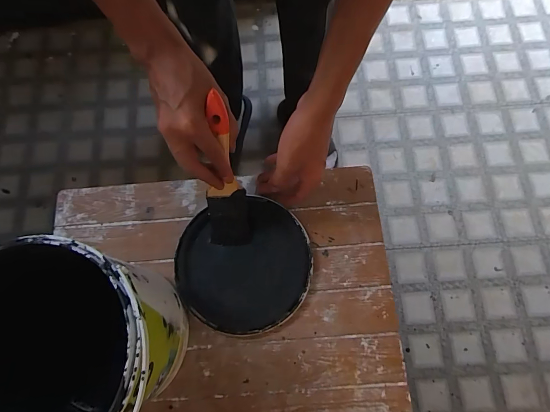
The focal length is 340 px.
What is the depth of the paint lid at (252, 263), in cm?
45.1
